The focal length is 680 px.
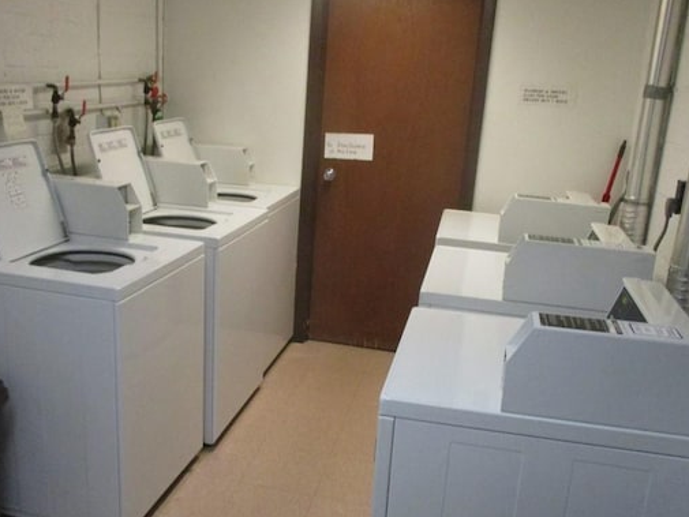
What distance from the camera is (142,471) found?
7.52 feet

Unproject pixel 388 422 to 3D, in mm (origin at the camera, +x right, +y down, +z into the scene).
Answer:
(93, 350, 1458)

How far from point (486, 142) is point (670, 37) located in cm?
113

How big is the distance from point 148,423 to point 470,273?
1.22 m

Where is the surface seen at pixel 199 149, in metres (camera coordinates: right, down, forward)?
(-0.79, -0.59, 3.73)

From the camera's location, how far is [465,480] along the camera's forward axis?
1465 mm

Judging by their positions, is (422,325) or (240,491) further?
(240,491)

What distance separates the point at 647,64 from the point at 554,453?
2.29m

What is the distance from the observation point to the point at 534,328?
141 centimetres

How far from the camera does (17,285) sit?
6.88 feet

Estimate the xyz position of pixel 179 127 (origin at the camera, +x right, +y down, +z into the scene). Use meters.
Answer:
(-0.88, -0.70, 3.66)

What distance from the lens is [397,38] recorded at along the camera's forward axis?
11.8 ft

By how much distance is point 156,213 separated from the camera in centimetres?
308

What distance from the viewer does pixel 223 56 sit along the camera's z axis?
12.4 feet

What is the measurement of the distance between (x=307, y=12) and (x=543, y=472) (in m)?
2.87

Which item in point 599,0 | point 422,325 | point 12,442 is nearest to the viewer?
point 422,325

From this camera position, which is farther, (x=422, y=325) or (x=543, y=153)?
(x=543, y=153)

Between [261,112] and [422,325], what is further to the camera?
[261,112]

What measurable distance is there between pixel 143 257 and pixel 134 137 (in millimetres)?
1046

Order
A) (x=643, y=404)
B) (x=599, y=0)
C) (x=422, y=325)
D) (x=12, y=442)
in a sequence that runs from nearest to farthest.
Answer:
(x=643, y=404) → (x=422, y=325) → (x=12, y=442) → (x=599, y=0)

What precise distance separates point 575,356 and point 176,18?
314 cm

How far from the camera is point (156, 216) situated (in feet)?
9.99

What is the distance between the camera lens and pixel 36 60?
2732mm
